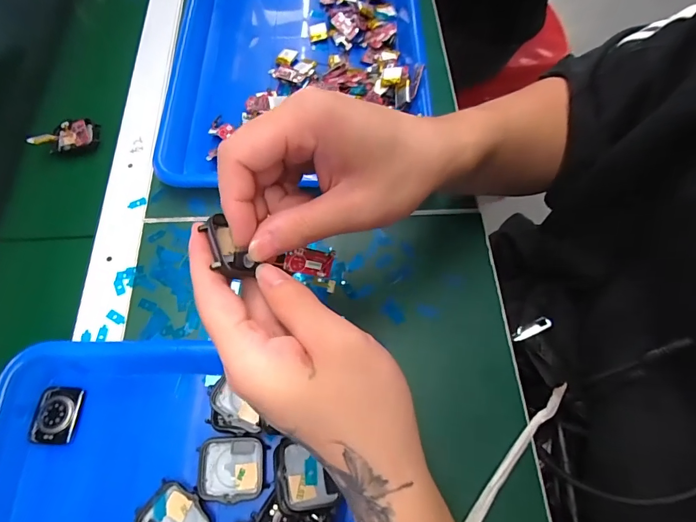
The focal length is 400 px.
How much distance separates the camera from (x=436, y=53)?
0.450m

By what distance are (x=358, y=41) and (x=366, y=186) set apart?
0.310 m

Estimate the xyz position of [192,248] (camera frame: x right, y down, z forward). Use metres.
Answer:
(-0.079, -0.006, 0.192)

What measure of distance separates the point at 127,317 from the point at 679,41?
41.9 centimetres

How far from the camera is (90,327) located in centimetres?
29.9

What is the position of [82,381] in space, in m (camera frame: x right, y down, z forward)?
(-0.199, 0.090, 0.278)

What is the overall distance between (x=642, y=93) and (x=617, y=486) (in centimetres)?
26.2

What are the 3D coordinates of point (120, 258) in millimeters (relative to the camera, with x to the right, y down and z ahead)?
(-197, -3, 324)

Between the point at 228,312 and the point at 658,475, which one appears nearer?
the point at 228,312

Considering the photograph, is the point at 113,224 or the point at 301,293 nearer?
the point at 301,293

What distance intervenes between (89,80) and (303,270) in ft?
2.571

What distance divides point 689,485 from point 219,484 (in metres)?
0.296

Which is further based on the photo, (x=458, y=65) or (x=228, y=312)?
(x=458, y=65)

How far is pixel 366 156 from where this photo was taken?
189 mm

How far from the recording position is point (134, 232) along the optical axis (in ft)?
1.097

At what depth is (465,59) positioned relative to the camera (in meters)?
0.754

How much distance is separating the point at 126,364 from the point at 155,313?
0.046 metres

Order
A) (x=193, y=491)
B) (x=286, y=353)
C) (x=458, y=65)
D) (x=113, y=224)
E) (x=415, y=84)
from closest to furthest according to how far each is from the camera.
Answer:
(x=286, y=353) → (x=193, y=491) → (x=113, y=224) → (x=415, y=84) → (x=458, y=65)

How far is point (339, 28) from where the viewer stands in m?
0.425

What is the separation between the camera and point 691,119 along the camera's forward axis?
250 millimetres

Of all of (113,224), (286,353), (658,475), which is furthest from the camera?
(113,224)

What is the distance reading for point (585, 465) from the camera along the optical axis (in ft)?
1.026

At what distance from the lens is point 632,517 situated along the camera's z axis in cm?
27.4
